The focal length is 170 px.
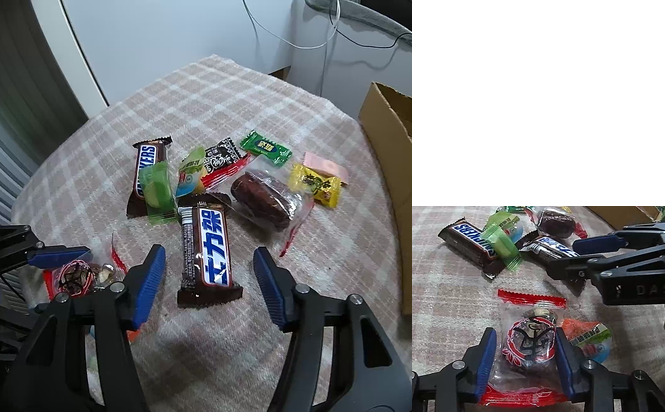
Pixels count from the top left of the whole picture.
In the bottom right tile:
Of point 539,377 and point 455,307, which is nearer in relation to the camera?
point 539,377

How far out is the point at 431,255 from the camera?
140 mm

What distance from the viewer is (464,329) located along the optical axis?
121 mm

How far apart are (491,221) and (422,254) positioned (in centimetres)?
8.3

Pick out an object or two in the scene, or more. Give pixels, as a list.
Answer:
- clear red-edged packet [527,344]

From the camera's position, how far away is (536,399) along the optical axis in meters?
0.094

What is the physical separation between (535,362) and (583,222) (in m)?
0.236

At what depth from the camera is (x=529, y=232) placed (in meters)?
0.186

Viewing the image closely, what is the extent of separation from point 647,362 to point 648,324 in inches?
1.94

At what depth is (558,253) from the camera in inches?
6.33

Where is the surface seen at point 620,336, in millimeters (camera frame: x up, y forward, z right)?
(-29, 160, 83)

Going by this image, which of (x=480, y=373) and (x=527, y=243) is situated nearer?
(x=480, y=373)

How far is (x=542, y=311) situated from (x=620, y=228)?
0.244 m

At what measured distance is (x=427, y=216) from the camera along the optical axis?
0.163m

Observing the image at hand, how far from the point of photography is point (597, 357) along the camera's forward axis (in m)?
0.122

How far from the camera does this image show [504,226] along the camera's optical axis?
0.535ft

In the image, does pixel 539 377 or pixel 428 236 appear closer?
pixel 539 377

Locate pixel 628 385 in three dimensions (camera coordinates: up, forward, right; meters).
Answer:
(-0.038, 0.070, 0.044)
